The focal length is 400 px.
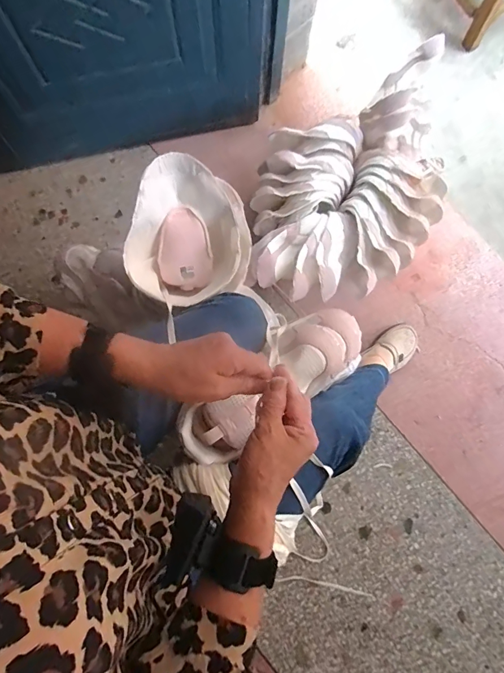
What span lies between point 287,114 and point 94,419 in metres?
1.06

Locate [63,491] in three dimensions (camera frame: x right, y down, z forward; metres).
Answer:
(-0.133, 0.109, 0.285)

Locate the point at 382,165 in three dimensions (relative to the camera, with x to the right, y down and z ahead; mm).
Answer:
(306, -398, 946)

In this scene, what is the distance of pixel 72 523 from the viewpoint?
0.27 metres

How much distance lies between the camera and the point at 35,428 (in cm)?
29.9

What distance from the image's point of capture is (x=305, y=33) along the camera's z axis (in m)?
1.07

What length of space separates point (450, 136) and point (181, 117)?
81.2 cm

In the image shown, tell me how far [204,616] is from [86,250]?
0.70 m

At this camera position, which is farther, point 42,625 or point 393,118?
point 393,118

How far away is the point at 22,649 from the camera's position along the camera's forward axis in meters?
0.19

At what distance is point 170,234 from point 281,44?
0.73 m

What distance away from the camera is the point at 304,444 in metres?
0.36

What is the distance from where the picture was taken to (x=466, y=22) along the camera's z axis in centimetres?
147.3

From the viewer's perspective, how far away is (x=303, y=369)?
53.3 cm

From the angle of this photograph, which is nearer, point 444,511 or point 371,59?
point 444,511

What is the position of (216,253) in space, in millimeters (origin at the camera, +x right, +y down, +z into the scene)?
(-57, -133, 649)

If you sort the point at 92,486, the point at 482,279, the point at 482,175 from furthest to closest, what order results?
the point at 482,175
the point at 482,279
the point at 92,486

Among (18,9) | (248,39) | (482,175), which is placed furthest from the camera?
(482,175)

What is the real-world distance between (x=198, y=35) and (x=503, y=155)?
3.157 feet

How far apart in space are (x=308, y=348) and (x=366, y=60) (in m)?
1.25

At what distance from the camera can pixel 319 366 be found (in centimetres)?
53.0

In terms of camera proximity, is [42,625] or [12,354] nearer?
[42,625]

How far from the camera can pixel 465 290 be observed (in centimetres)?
108.2
